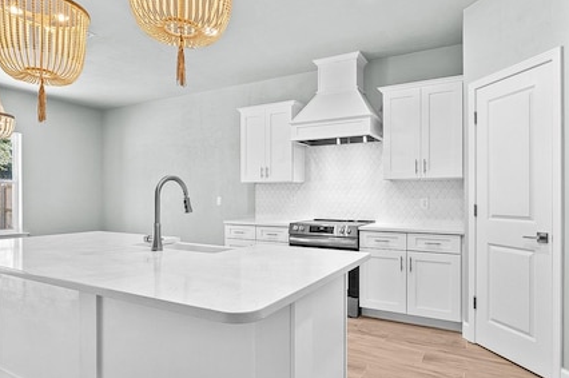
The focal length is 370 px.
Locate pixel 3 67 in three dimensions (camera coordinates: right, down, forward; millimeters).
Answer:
(-1329, -571, 1879)

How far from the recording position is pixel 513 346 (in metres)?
2.55

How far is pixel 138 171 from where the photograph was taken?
6494mm

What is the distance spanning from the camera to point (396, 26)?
11.5 ft

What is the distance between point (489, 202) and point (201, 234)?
4134mm

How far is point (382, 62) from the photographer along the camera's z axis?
4.26m

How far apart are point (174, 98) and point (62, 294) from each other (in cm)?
468

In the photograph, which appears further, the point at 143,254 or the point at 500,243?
the point at 500,243

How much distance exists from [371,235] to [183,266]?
239 cm

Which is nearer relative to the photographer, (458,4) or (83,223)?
(458,4)

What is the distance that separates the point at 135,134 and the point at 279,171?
3253mm

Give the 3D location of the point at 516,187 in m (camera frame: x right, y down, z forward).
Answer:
(1.69, -0.01, 2.59)

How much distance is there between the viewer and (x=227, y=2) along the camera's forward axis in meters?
1.62

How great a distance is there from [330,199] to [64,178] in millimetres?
4607

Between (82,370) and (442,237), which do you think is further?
(442,237)

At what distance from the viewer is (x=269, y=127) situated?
461 cm

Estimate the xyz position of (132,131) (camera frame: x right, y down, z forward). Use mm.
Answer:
(-2573, -964, 6566)

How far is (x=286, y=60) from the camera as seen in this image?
4.41 m

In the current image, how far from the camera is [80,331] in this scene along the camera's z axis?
5.77 ft

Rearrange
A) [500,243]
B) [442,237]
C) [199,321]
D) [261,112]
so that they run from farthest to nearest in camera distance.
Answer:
[261,112], [442,237], [500,243], [199,321]

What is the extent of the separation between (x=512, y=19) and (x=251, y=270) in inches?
106

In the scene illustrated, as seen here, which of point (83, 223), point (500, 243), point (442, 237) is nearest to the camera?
point (500, 243)

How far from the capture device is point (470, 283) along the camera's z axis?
300 cm
